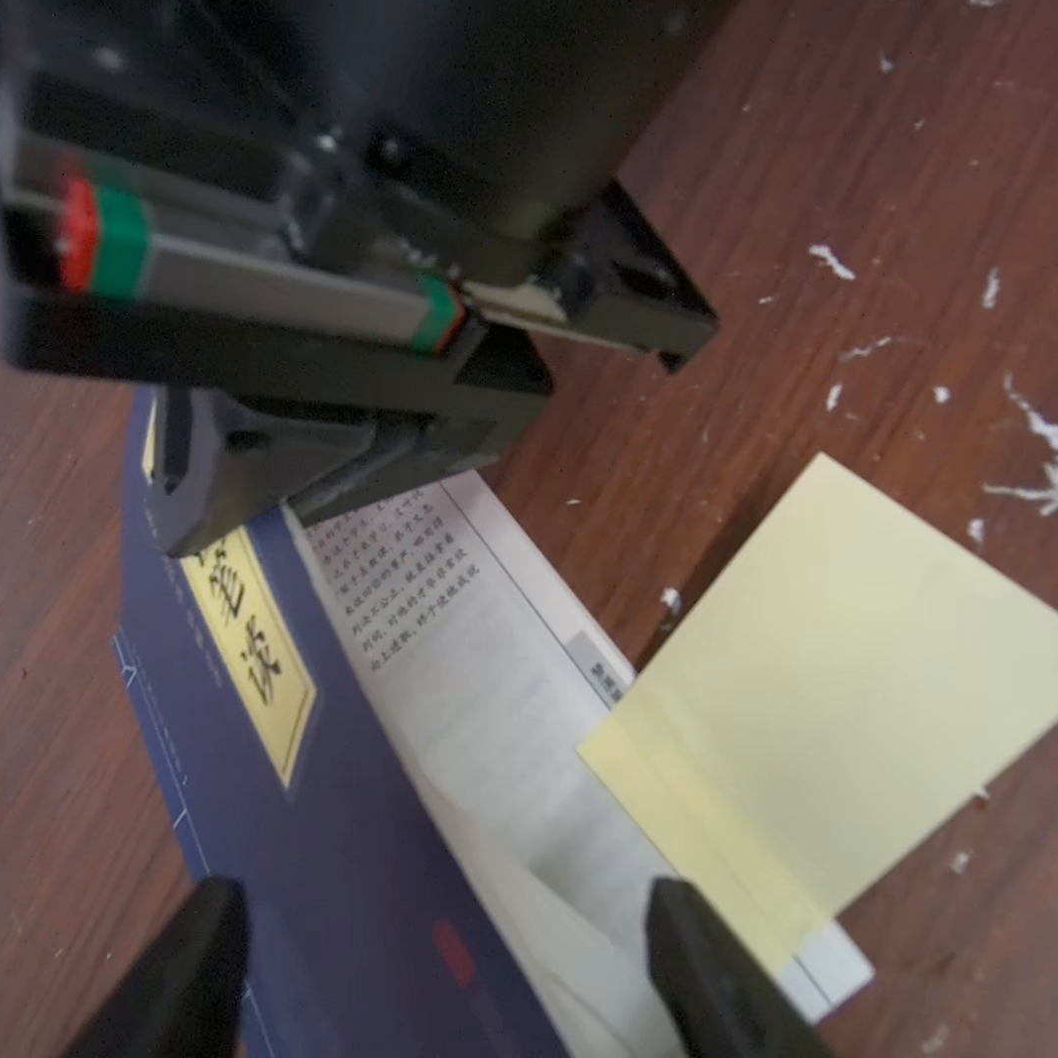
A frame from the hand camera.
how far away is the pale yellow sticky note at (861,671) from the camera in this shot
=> 128 millimeters
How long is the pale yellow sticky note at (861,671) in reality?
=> 81 millimeters
